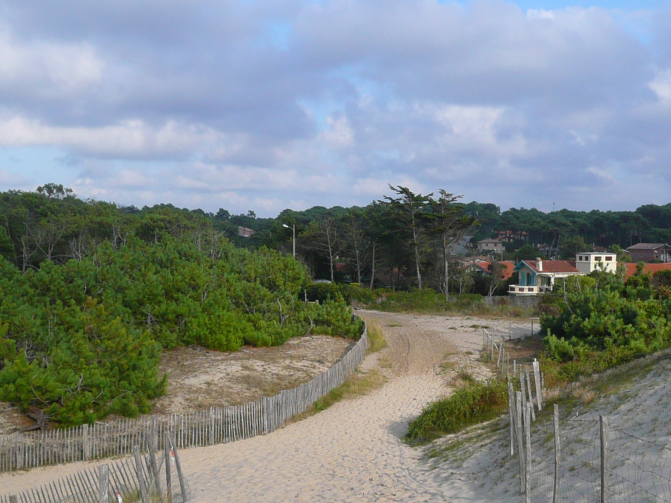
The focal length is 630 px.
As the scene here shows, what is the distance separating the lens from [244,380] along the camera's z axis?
23163 millimetres

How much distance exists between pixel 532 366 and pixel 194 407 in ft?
36.3

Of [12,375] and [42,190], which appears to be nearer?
[12,375]

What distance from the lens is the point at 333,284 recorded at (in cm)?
4690

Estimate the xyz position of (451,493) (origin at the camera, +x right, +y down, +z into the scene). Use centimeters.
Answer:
(176, 366, 926)

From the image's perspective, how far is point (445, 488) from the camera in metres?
9.67

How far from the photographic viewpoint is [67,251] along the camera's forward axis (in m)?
52.5

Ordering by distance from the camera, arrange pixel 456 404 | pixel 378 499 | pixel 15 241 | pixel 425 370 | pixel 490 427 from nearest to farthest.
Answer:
1. pixel 378 499
2. pixel 490 427
3. pixel 456 404
4. pixel 425 370
5. pixel 15 241

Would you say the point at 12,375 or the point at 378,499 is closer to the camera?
the point at 378,499

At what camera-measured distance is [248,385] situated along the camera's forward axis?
2270 centimetres

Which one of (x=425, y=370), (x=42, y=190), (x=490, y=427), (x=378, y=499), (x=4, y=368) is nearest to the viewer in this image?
(x=378, y=499)

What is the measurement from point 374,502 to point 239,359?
17.3 m

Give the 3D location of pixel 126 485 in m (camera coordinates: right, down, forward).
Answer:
(-3.23, 3.61, 9.50)

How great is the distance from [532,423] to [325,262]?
2102 inches

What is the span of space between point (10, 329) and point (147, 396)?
594 cm

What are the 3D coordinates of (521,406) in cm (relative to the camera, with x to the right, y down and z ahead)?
(270, 227, 903)

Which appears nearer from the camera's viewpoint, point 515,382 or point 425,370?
point 515,382

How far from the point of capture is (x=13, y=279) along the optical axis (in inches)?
1135

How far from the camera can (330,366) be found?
84.2 ft

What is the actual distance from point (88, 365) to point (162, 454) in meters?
5.07

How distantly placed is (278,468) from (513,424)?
220 inches

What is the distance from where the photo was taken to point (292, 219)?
67.2 m

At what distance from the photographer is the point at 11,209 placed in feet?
186
